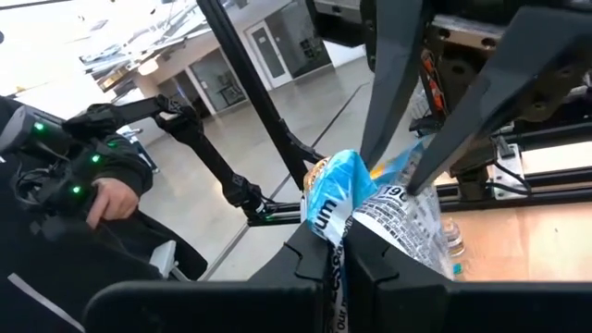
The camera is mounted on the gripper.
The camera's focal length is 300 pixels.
the packet at (371, 217) z distance from camera - 0.1 meters
the spot at pixel (289, 27) camera depth - 5.3 meters
the spot at pixel (194, 274) depth value - 1.4 meters
d(the spot at pixel (289, 27), the packet at (371, 217)) - 5.8 meters
the spot at pixel (93, 19) distance to camera - 4.2 meters
distance between the spot at pixel (93, 19) and the spot at pixel (392, 42) - 5.4 meters
the spot at pixel (124, 50) range from camera - 4.6 meters
camera range to the spot at pixel (40, 27) - 3.8 meters
